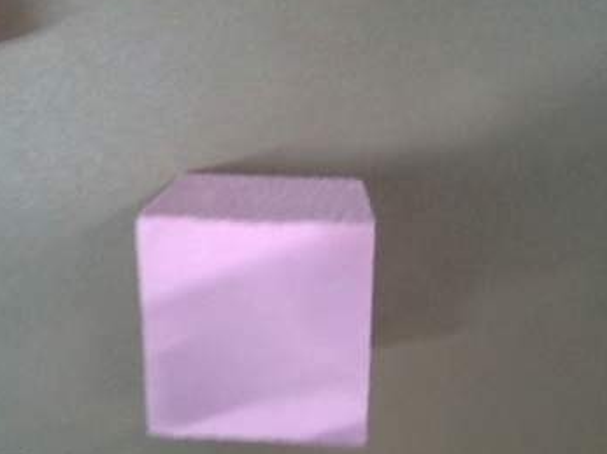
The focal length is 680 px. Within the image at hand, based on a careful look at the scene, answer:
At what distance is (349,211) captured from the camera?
0.595ft

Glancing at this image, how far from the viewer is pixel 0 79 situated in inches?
8.64

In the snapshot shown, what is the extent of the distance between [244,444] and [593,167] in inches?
6.15

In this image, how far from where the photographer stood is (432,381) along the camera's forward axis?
243 mm

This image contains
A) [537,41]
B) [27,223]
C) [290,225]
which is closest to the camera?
[290,225]

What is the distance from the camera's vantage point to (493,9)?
20.9 centimetres

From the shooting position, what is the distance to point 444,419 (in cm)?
24.7

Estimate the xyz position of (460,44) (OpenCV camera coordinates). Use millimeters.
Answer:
(48, -56, 212)

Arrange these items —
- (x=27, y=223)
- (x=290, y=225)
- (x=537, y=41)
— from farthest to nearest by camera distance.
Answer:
(x=27, y=223), (x=537, y=41), (x=290, y=225)

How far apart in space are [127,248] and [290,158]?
0.212 feet

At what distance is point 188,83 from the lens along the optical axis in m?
0.22

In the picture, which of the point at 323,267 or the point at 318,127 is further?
the point at 318,127

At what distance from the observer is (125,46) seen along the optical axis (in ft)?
0.71

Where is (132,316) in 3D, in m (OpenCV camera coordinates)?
(-0.061, 0.032, 0.240)

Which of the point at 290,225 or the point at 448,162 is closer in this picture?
the point at 290,225

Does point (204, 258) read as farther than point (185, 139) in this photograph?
No

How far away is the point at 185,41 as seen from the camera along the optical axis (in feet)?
0.70

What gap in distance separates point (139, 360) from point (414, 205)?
113mm

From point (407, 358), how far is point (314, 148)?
3.22 inches

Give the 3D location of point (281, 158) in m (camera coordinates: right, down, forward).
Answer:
(-0.007, -0.022, 0.224)

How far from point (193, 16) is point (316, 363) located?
0.11 meters

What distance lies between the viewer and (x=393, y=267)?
0.23 meters

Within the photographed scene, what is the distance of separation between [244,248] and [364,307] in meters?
0.03
